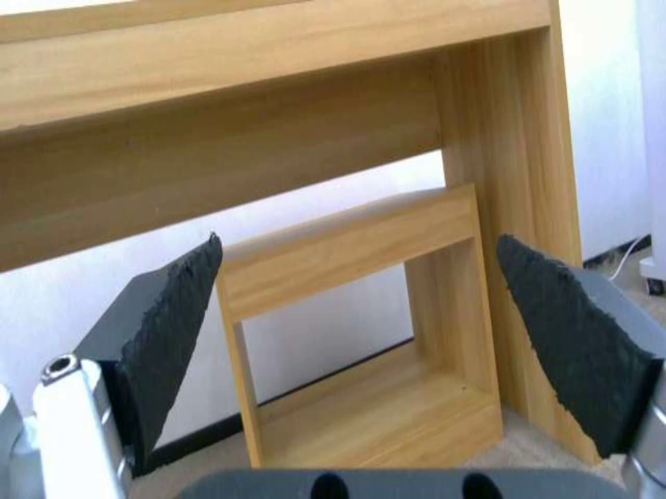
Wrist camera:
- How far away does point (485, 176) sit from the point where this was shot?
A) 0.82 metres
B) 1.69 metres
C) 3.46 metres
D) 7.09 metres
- A) 0.82 metres
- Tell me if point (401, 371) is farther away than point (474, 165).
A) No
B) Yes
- B) Yes
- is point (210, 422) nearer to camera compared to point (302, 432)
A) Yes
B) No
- B) No
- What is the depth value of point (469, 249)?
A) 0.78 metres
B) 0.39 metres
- A) 0.78 metres
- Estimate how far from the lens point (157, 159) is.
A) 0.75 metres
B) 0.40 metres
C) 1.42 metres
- A) 0.75 metres
